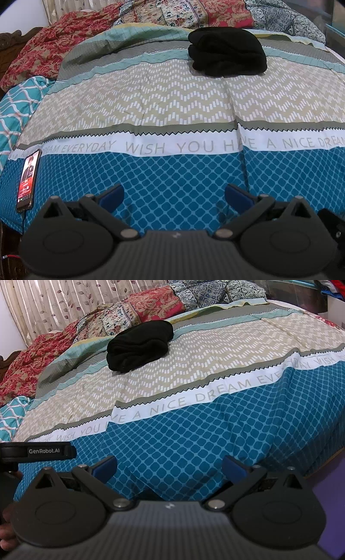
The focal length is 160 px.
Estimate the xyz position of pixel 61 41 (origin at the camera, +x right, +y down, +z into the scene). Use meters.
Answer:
(-0.633, -0.590, 0.558)

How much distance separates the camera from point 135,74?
397 mm

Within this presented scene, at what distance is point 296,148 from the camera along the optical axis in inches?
7.65

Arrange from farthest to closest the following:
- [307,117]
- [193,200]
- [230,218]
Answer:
[307,117]
[193,200]
[230,218]

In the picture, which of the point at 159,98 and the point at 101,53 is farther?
the point at 101,53

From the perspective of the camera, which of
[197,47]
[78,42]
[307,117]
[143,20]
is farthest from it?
[78,42]

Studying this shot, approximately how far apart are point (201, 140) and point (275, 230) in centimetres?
19.3

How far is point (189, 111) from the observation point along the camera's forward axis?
11.25 inches

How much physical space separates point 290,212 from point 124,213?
17.9cm

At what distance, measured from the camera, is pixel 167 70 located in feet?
1.265

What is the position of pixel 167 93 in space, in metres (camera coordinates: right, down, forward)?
(-0.020, -0.114, 0.324)

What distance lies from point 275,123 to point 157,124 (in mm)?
205

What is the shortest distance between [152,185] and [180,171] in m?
0.043

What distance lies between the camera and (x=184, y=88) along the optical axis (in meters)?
0.328

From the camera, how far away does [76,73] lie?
21.42 inches

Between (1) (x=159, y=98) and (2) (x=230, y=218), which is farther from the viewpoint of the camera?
(1) (x=159, y=98)

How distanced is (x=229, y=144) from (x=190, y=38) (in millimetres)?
316

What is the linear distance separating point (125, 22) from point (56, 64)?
1.296 feet

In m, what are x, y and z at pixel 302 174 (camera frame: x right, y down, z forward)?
(0.172, 0.036, 0.167)

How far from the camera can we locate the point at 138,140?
0.840 ft

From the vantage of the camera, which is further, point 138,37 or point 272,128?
point 138,37

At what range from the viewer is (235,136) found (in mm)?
233

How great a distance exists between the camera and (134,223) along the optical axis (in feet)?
0.569
